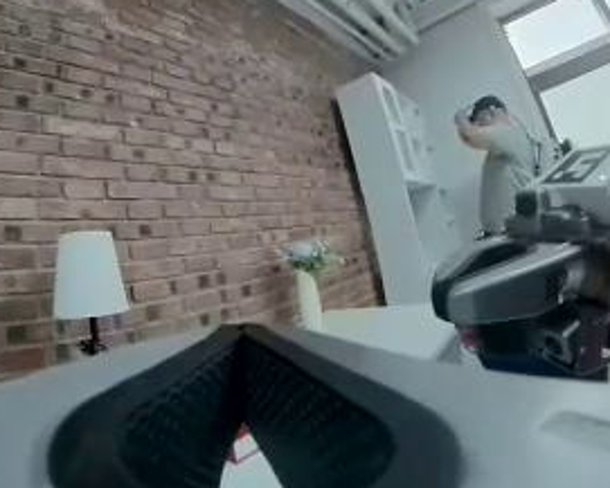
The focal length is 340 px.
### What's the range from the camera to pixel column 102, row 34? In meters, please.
0.82 m

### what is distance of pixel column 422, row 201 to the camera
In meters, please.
2.18 m

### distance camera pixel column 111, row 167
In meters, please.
0.83 m

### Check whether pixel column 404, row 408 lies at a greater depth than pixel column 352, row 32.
No

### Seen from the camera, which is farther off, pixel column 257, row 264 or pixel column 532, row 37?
Pixel column 532, row 37

